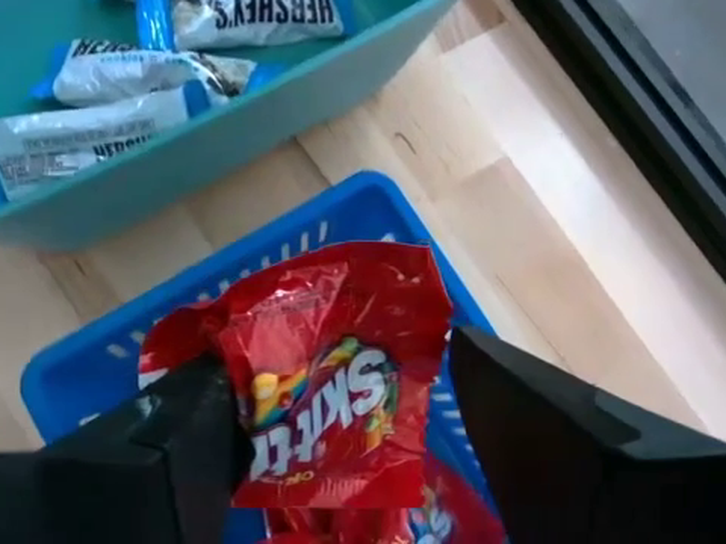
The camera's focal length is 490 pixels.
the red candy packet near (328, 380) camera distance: 9.6 cm
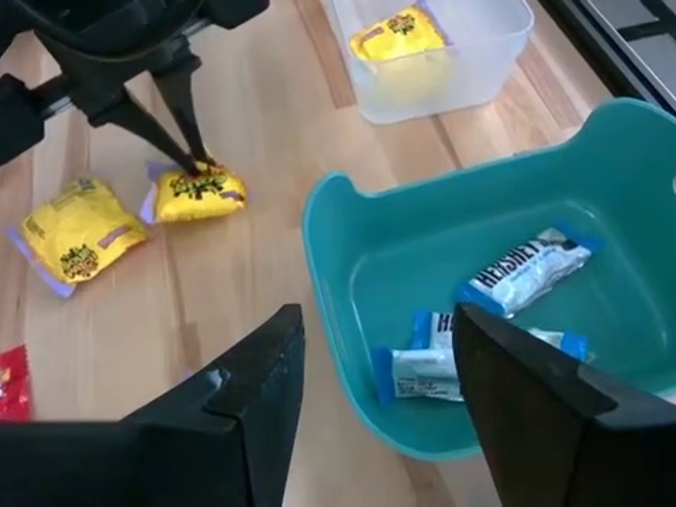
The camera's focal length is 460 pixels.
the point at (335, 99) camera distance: 36.8 cm
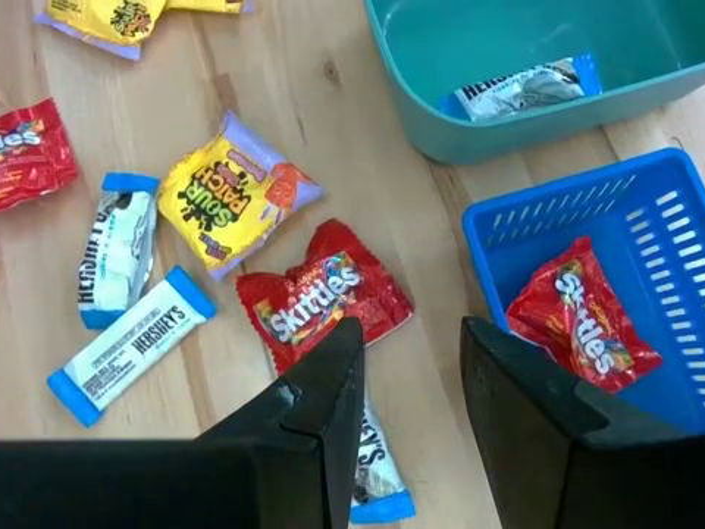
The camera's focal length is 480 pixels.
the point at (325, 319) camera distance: 24.6 cm
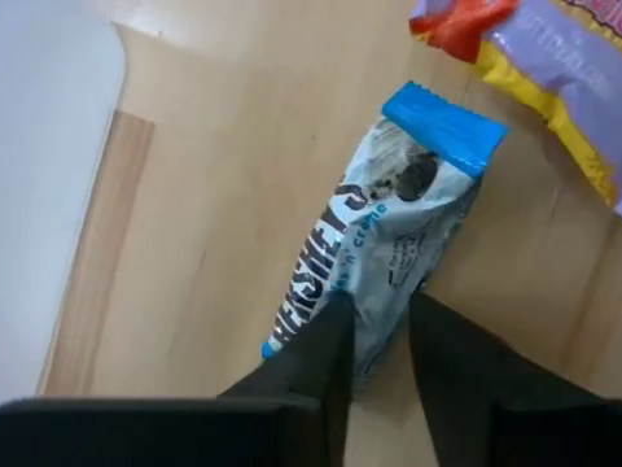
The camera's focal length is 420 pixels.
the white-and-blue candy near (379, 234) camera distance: 9.4 cm
